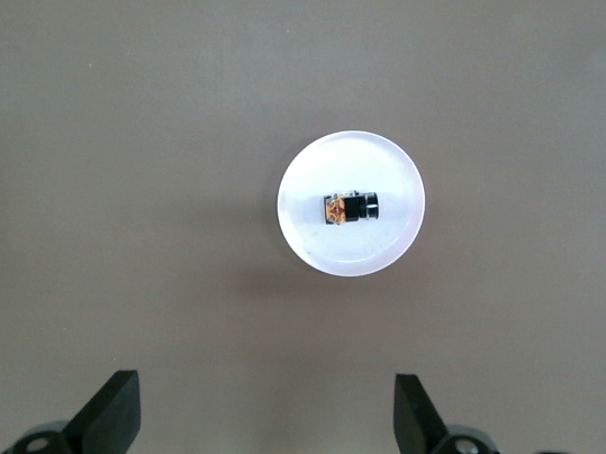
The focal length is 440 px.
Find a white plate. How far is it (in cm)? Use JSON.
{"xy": [343, 162], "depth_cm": 55.1}
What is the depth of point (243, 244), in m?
0.57
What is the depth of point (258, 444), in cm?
64.1
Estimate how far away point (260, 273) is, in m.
0.58
